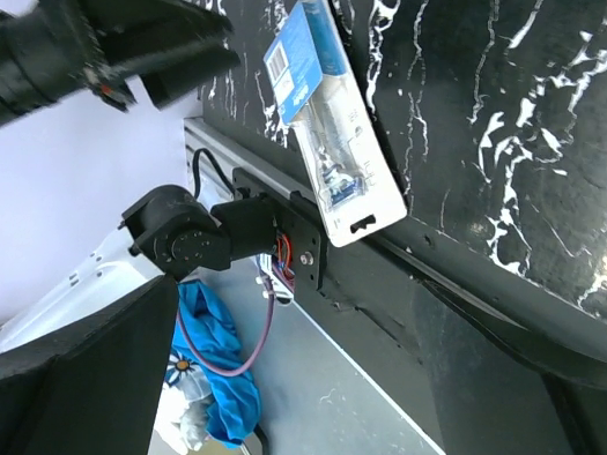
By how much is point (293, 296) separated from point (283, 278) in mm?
22

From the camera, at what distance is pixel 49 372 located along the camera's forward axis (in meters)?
0.076

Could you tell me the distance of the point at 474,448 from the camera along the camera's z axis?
0.322ft

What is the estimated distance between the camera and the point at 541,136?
229 millimetres

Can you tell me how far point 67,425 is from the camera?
0.265 feet

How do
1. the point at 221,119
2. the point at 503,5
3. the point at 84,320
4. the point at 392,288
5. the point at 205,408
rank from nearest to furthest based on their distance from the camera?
the point at 84,320
the point at 503,5
the point at 392,288
the point at 221,119
the point at 205,408

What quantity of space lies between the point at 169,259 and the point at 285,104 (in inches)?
6.88

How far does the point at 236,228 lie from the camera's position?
455 millimetres

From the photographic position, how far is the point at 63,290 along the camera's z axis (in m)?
0.406

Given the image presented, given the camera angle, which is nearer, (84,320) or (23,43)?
(84,320)

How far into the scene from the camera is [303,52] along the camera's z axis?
35.9cm

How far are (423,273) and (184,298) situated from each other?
1.630 ft

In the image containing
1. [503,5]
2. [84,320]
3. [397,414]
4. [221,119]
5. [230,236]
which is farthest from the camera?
[221,119]

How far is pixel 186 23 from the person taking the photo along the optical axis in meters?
0.266

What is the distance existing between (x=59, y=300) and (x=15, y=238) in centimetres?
33.4

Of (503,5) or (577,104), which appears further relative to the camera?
(503,5)

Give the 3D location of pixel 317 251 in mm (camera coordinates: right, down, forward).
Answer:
(13, 22, 428)

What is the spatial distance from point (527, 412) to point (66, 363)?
8.1 cm

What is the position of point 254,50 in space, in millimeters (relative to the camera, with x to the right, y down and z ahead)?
(-51, -184, 470)

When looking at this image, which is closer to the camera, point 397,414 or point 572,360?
point 572,360

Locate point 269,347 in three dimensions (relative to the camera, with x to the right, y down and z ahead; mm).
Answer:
(-45, 160, 602)

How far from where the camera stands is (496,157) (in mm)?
254

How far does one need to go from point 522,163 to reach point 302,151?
0.219 meters
